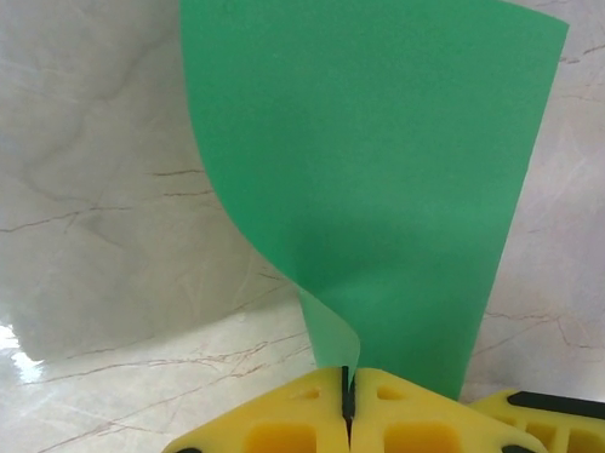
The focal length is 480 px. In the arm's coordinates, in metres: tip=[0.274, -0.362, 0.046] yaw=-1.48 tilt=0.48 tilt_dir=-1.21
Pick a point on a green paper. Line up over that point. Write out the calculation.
Green paper: pixel (367, 101)
Going straight down, the gripper lands at: (298, 327)
Gap right in the image ≈ 0.017 m
Gap up in the image ≈ 0.054 m
Image right, in the arm's axes = (cos(yaw), sin(yaw)) = (cos(-1.48), sin(-1.48)) = (0.091, -0.996)
Image up, in the arm's axes = (-sin(yaw), cos(yaw)) = (0.996, 0.091)
Move = gap right · image right + gap up · image up = 0.017 · (0.091, -0.996) + 0.054 · (0.996, 0.091) = (0.055, -0.012) m
New position = tip + move = (0.274, -0.362) + (0.055, -0.012) = (0.329, -0.374) m
Length of the move = √(0.055² + (-0.012)²) = 0.056 m
Already lined up (within 0.02 m)? 0.056 ≥ 0.02, so no
